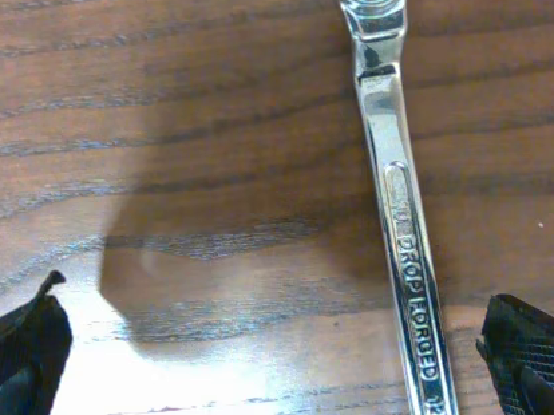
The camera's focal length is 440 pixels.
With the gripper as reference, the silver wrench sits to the right.
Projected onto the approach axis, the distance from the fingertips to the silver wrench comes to 3 centimeters.
